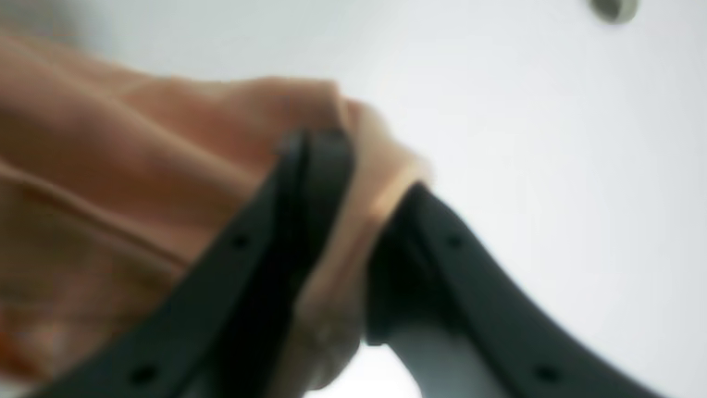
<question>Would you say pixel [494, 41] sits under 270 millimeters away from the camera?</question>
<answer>No</answer>
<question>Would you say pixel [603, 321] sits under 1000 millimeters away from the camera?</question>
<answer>Yes</answer>
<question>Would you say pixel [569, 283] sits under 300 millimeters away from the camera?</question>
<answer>No</answer>
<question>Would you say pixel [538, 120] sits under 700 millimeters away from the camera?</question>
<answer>Yes</answer>
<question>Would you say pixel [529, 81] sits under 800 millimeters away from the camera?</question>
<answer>Yes</answer>
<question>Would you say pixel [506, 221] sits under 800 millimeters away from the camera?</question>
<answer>Yes</answer>
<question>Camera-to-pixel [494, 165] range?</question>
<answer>Approximately 410 millimeters</answer>
